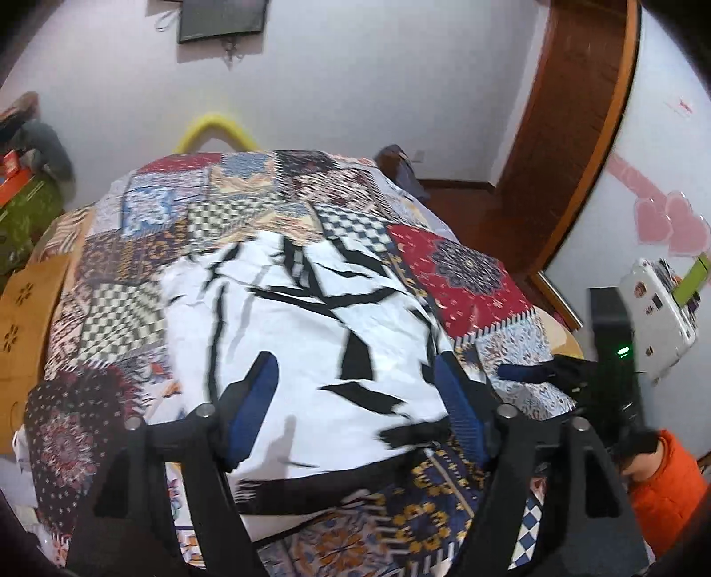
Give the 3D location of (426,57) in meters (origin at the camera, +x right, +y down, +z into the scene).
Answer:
(0.407, -1.349, 1.145)

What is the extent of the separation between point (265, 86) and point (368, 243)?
1.20 metres

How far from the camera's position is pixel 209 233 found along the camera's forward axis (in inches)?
17.68

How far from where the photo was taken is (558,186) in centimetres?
148.0

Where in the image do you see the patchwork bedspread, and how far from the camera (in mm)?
(467, 275), 363 mm

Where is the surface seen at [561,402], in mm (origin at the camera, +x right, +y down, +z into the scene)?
(268, 153, 260)

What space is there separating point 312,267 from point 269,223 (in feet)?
0.60

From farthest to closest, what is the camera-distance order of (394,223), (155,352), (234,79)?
(234,79) > (394,223) > (155,352)

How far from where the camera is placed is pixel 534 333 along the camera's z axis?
320 mm

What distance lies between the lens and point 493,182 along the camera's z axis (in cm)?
208.4

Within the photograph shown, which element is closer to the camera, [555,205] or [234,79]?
[234,79]

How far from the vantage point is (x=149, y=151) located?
957 millimetres

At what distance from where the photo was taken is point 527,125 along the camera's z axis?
153.4cm

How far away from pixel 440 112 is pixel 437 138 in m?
0.20

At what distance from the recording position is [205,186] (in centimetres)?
53.3

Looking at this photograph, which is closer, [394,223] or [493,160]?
[394,223]

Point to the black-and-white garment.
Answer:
(311,337)

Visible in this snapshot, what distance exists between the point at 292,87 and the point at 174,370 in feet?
4.56

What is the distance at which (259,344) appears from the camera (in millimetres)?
228
